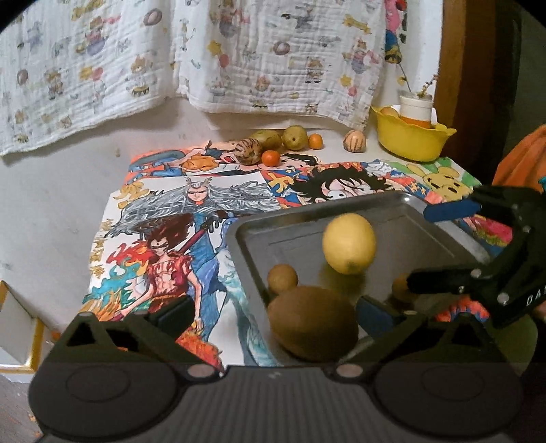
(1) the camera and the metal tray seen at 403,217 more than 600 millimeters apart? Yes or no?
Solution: No
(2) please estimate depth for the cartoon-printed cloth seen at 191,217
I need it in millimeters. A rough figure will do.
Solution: 304 millimeters
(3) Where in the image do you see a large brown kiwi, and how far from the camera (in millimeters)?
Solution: 312,324, 150 millimeters
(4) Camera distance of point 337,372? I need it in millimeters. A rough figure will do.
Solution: 57 millimeters
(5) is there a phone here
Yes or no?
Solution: No
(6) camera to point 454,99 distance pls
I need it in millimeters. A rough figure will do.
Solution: 470 millimeters
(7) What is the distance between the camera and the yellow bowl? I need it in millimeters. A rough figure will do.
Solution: 473 millimeters
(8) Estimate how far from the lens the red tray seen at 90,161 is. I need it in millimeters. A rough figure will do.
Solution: Not in this picture
